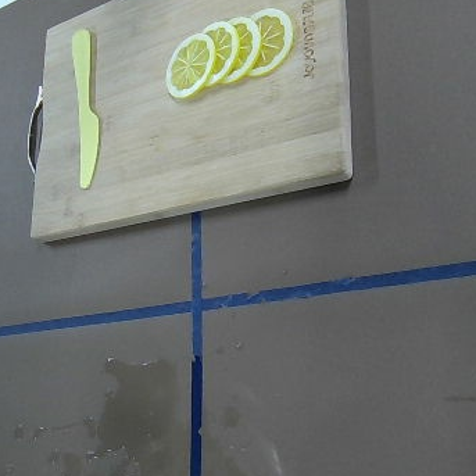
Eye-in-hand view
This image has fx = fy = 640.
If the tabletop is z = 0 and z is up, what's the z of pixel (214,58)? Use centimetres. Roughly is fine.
3

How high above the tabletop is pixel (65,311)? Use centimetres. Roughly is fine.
0

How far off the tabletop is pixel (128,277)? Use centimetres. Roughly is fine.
0

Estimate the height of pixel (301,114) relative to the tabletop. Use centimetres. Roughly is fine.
2

